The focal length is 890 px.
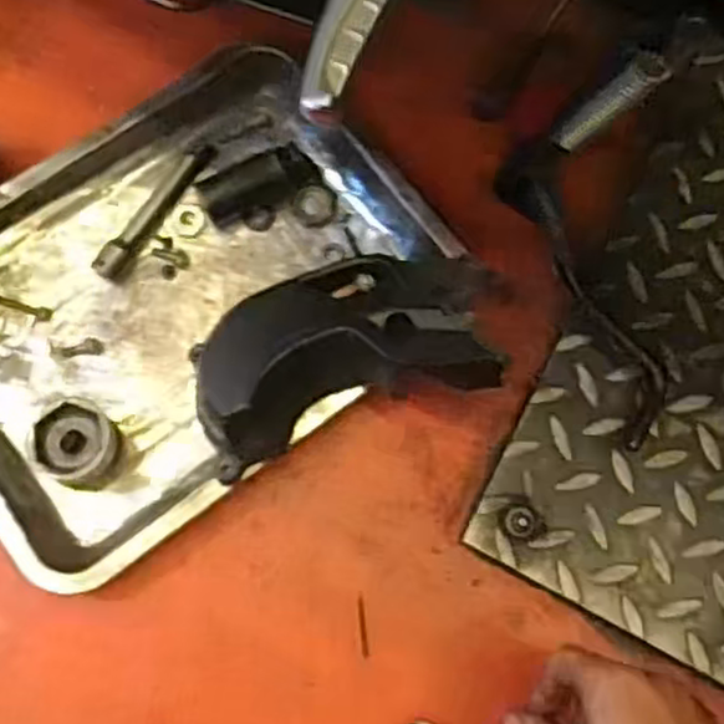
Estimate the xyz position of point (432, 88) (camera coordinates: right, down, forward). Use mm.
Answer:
(54, -212, 680)

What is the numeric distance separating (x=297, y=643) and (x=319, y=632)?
15mm

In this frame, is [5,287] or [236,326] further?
[5,287]

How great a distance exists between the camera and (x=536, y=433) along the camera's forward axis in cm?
60.9

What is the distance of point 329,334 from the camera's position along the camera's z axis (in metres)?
0.53

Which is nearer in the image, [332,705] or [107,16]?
[332,705]

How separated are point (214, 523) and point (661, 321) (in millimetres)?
340

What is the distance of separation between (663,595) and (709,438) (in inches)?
4.30

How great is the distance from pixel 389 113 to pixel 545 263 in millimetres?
170

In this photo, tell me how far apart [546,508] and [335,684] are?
179mm

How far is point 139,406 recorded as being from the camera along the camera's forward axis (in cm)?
61.0

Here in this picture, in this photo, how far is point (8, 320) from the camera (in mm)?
618

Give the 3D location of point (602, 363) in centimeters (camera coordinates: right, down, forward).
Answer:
(16.7, 0.1, 61.9)

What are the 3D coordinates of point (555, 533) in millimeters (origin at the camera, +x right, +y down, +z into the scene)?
(128, 113, 594)

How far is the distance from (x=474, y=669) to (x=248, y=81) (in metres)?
0.43

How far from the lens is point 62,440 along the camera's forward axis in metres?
0.57

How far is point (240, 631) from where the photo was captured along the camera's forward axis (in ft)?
1.90

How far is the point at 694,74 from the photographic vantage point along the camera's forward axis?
0.68 meters

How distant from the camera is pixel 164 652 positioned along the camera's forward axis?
22.59 inches

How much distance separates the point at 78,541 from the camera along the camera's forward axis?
1.883ft
